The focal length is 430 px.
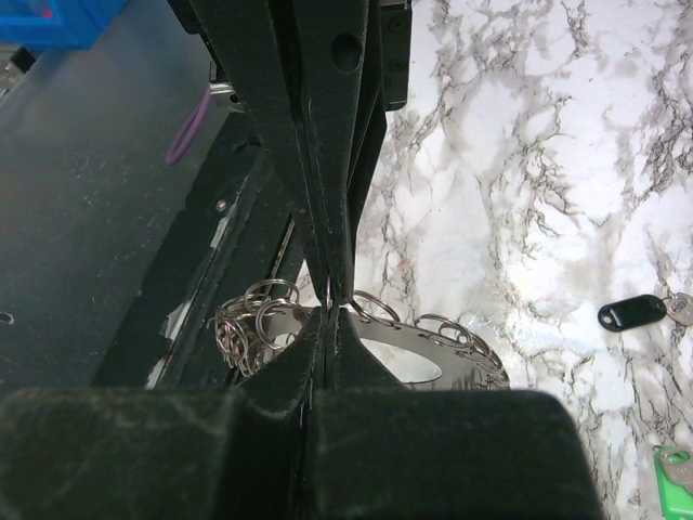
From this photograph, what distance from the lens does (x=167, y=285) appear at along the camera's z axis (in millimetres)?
408

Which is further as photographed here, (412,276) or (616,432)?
(412,276)

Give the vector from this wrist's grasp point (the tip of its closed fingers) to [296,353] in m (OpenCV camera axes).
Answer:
(-0.007, 0.002, -0.047)

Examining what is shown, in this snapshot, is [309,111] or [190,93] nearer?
[309,111]

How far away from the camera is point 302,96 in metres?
0.12

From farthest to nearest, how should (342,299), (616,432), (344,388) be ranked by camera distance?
(616,432) > (342,299) > (344,388)

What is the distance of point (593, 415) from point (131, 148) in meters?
0.55

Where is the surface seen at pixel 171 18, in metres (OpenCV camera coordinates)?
(-0.268, -0.367, 0.635)

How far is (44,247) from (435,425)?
1.803 feet

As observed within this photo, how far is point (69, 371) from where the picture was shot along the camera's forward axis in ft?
1.26

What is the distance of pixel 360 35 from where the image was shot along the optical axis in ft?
0.35

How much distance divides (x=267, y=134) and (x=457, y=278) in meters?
0.27

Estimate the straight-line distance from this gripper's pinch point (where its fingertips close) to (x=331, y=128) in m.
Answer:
0.06

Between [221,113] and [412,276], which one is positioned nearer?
[412,276]

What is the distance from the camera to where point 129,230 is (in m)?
0.45

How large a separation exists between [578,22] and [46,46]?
74.1 centimetres

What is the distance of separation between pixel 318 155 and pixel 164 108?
0.50 metres

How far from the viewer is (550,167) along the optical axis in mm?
399

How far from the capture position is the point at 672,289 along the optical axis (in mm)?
327

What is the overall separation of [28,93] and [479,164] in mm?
645

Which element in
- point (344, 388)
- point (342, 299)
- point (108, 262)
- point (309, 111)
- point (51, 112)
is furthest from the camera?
point (51, 112)

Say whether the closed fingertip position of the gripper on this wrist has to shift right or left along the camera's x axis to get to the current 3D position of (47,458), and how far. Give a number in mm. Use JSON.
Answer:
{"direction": "left", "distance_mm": 16}

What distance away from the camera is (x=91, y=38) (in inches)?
24.97

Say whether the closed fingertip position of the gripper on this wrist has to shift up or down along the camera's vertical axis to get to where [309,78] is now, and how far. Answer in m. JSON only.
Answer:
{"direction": "up", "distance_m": 0.069}

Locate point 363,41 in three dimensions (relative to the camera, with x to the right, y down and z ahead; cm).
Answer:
(0.4, -5.7, 10.9)

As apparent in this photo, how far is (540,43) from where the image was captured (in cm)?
47.9

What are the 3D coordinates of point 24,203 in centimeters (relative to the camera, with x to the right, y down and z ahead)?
(-38.9, -7.1, 50.3)
